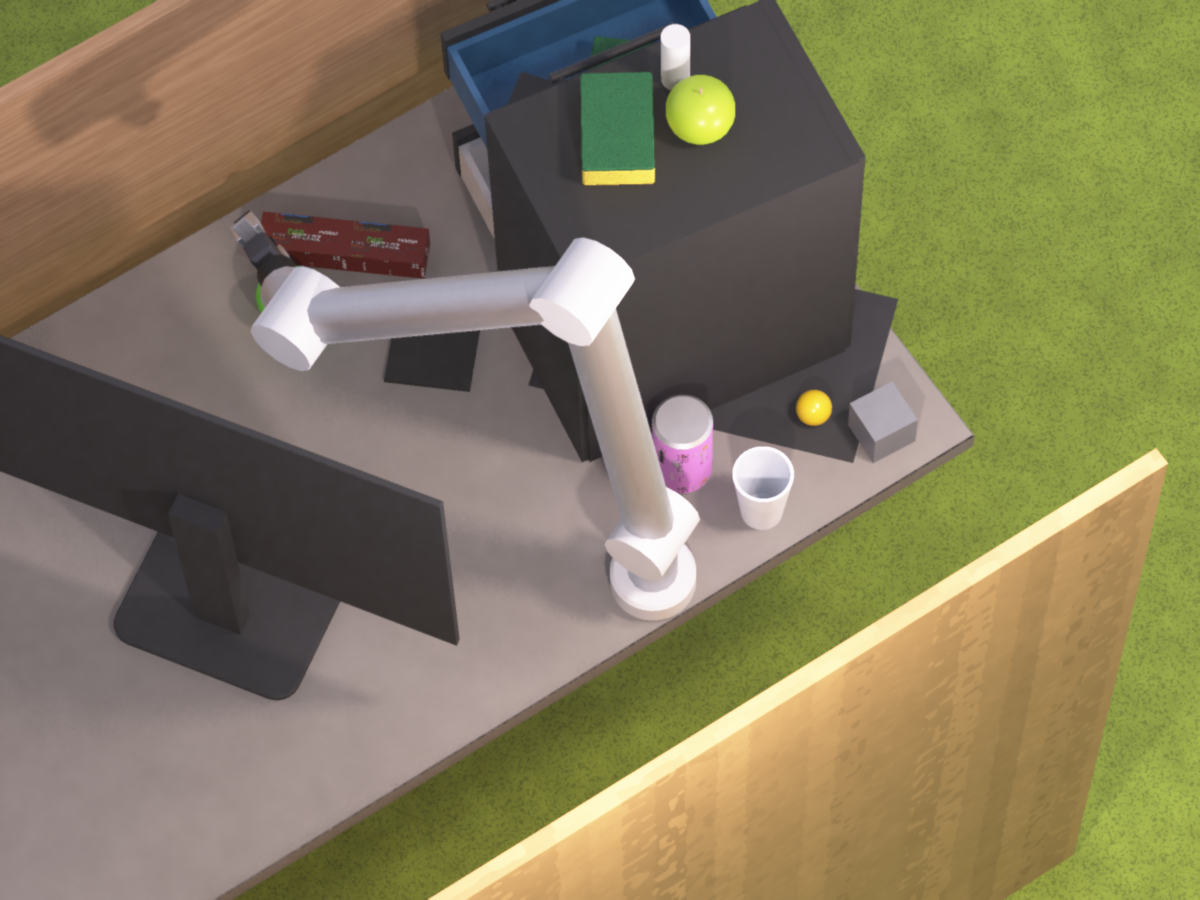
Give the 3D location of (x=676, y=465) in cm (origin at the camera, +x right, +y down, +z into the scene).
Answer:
(8.3, 1.7, 463.7)

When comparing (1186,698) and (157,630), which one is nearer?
(157,630)

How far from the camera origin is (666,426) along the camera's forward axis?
4.606 metres

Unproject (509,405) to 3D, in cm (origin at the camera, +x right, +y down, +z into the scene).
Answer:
(-10.1, -5.0, 475.6)

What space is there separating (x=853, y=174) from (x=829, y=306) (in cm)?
28.2

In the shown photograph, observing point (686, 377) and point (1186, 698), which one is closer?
point (686, 377)

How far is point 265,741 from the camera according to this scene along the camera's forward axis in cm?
458.7

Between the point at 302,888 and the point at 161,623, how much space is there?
752 mm

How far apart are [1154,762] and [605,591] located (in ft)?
3.292

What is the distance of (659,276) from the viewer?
173.45 inches

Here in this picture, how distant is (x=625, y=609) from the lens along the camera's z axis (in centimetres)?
463.6

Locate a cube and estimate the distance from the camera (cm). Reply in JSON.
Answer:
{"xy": [882, 422], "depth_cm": 467.8}

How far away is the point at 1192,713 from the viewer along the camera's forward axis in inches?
211.46

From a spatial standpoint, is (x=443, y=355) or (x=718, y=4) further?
(x=718, y=4)

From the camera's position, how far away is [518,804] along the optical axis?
17.499 ft

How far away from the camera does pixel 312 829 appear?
454.2 cm

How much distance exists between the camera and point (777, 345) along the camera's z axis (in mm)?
4682

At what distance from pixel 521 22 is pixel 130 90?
1.426 ft

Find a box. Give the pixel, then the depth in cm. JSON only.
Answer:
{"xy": [350, 244], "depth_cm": 480.6}
